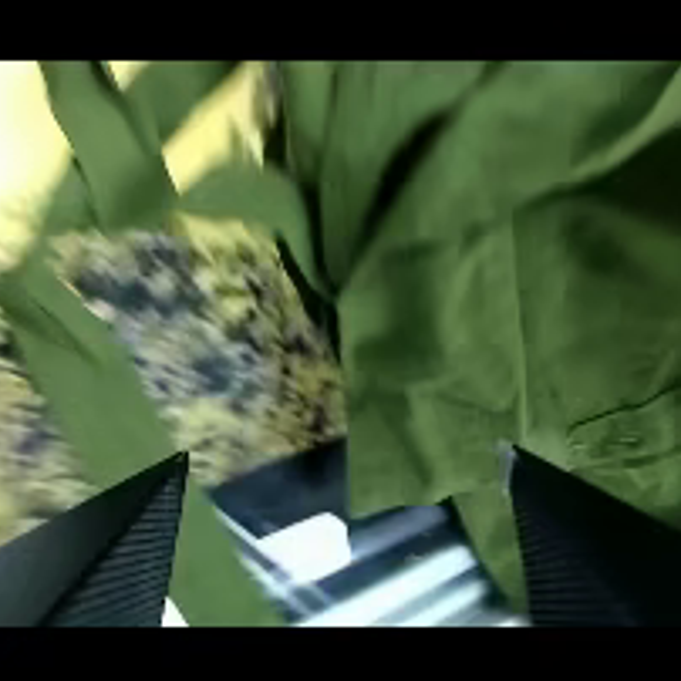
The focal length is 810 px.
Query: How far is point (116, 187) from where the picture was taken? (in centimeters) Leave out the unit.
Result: 24.0
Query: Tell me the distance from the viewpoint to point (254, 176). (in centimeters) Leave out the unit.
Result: 25.3
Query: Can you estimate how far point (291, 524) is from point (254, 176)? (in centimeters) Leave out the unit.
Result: 12.6
